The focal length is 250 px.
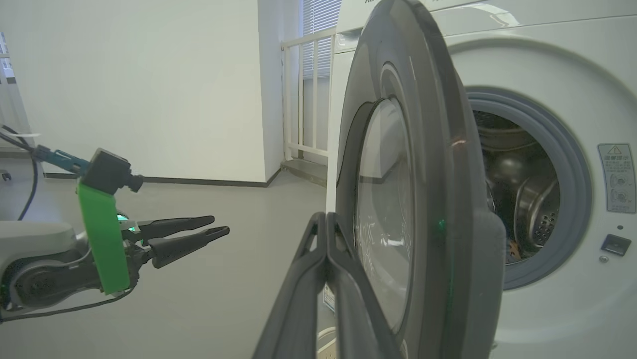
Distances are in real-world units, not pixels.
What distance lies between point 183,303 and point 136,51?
60.96 inches

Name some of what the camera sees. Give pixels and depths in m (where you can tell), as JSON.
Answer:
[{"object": "plain white wall", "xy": [150, 75], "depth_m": 1.498}, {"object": "dark skirting strip", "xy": [209, 183]}]

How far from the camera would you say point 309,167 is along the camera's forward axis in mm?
1685

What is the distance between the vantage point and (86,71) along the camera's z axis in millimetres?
1506

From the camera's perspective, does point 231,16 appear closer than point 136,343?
No

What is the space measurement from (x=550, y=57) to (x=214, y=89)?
1.593 metres

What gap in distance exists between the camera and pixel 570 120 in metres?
0.273

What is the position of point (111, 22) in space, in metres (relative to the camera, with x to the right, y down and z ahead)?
(-1.266, -0.958, 1.426)

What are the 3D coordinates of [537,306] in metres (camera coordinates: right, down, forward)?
(0.309, 0.180, 0.331)

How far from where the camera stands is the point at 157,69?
4.869 feet

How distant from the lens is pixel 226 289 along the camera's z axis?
78.6 cm

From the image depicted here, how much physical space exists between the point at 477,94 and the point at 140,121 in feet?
6.192

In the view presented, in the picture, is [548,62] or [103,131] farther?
[103,131]

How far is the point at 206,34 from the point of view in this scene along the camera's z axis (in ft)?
4.641

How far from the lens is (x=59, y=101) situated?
1.552m

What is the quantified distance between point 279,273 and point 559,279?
0.747 meters

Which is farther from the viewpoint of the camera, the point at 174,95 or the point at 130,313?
the point at 174,95

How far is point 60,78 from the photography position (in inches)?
59.60
